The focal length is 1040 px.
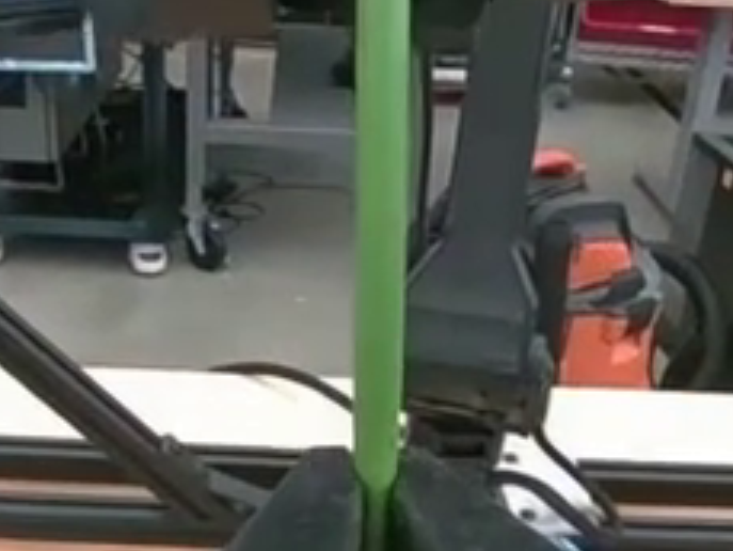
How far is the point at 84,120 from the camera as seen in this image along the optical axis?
2.74 meters

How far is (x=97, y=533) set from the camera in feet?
1.88

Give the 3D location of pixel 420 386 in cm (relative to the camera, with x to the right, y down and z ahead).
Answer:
(2.6, 5.7, 53.7)

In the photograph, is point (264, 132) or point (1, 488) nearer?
point (1, 488)

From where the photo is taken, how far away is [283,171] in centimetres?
330.6

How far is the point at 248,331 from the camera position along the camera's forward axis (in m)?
2.54

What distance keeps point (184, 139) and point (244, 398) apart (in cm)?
218.8

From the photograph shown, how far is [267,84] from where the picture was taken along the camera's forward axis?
3.11 meters

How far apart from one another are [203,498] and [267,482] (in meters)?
0.06

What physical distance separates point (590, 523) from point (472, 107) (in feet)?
0.82

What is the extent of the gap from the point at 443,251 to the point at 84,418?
209mm

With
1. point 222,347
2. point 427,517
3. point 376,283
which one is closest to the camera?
point 427,517

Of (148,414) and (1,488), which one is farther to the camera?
(148,414)

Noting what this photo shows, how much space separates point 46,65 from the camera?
7.881ft

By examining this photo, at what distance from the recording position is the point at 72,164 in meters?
2.82

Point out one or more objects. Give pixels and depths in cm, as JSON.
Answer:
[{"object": "bare stem", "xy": [369, 446], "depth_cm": 10.8}, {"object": "thin green flower stem", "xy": [376, 107], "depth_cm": 10.4}]

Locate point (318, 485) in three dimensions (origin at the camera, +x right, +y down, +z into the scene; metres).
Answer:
(-0.005, 0.019, 0.092)

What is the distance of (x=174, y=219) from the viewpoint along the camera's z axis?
2.82 metres
